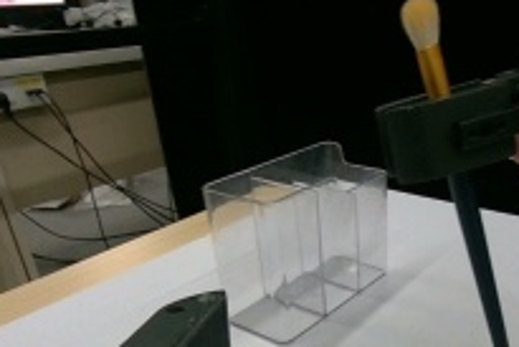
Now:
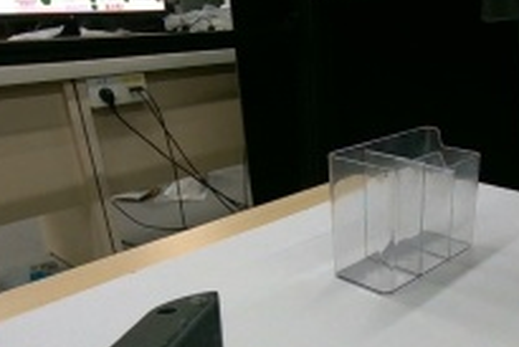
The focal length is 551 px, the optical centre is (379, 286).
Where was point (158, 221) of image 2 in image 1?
[79, 232]
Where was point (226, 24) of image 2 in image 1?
[131, 18]
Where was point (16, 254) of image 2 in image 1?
out of view
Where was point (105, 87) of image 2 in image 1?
out of view
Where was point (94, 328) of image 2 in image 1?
out of view
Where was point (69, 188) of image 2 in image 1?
out of view
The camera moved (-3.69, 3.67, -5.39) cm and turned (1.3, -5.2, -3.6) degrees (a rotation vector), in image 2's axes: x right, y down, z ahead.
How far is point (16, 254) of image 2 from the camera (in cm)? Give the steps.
Same point in image 1: out of view, so can't triangulate
Depth ≈ 191.9 cm
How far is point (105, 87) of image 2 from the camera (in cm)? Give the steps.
Same point in image 1: out of view, so can't triangulate
Depth ≈ 147.9 cm
